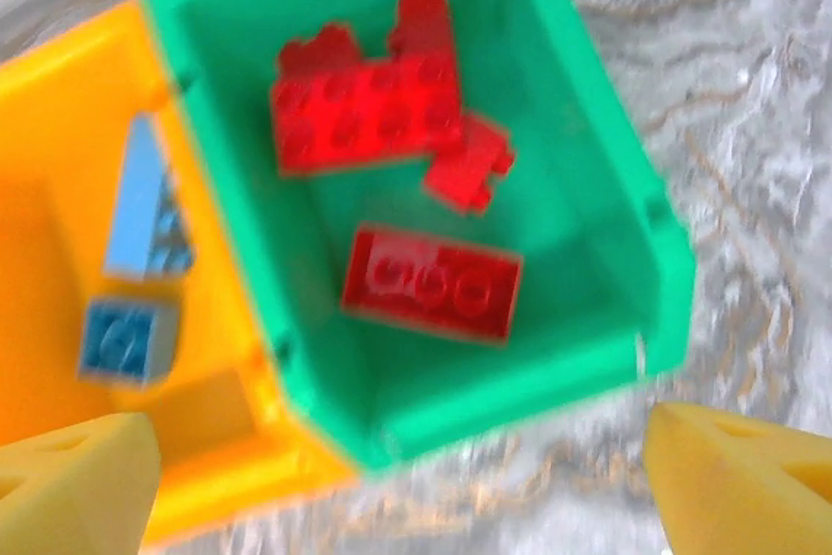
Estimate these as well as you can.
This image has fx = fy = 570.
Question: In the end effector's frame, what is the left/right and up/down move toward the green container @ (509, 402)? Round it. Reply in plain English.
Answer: To line the gripper up with the green container @ (509, 402) in its own frame, it should move 4 centimetres right and 7 centimetres down.

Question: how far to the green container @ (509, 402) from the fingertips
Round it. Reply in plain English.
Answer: Measured at the fingertips, my distance to the green container is 11 centimetres.

